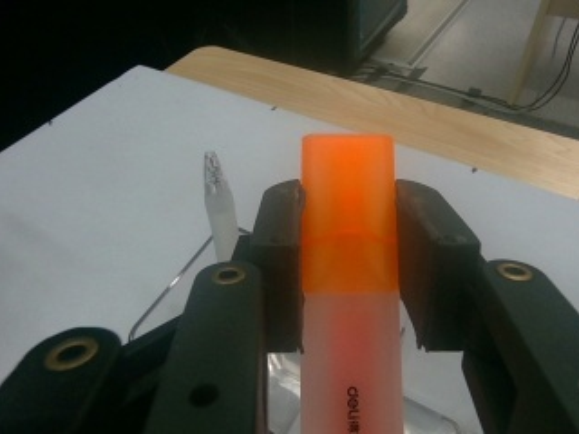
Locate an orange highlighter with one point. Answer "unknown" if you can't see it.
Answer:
(348, 272)
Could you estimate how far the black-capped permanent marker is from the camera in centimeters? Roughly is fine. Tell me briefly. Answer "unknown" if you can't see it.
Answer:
unknown
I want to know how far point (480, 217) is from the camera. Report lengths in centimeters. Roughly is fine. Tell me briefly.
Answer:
Measured from the camera, point (480, 217) is 28 centimeters away.
